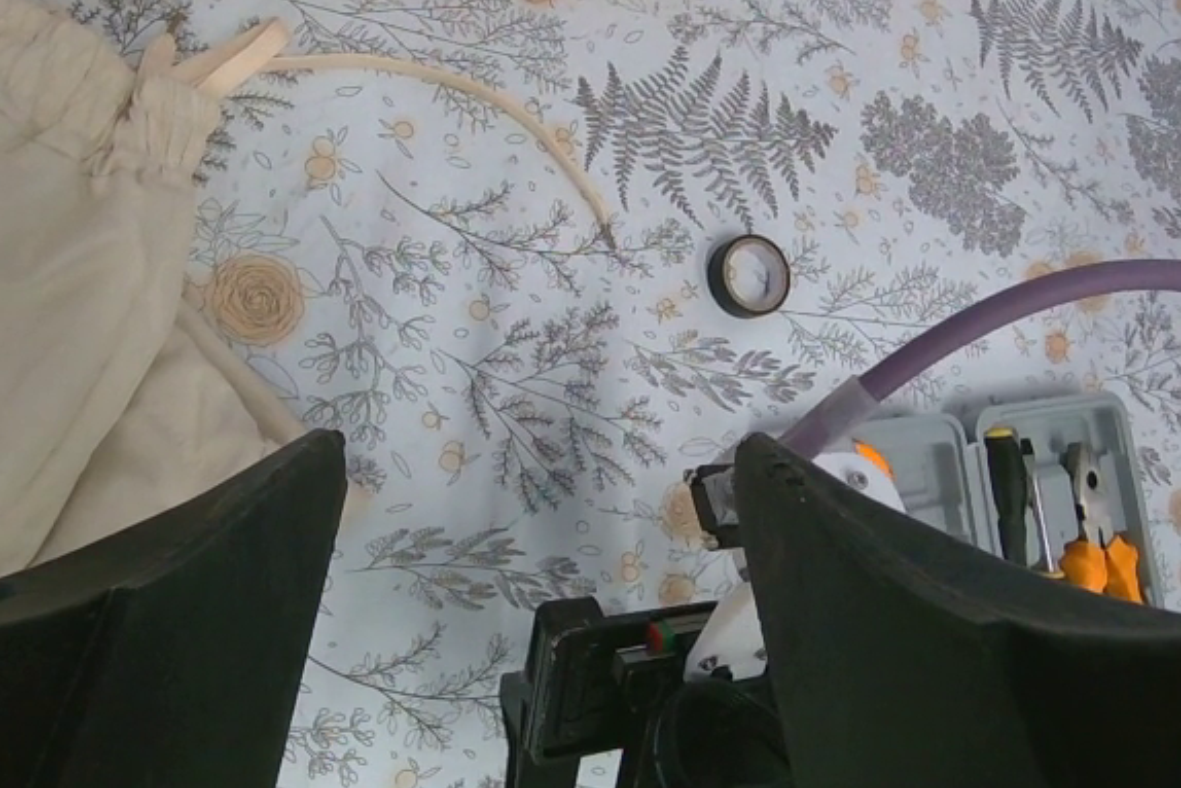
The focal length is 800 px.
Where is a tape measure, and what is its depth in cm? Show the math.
Location: (749, 266)
Edge pixels: (748, 235), (748, 317)
Size in the image = 317 − 235 = 82 px
True size ≈ 4.4 cm
Depth = focal length × true size ÷ size in the image = 800 × 4.4 ÷ 82 = 42.9 cm
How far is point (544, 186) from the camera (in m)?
0.386
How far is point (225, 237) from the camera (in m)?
0.334
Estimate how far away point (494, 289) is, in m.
0.371
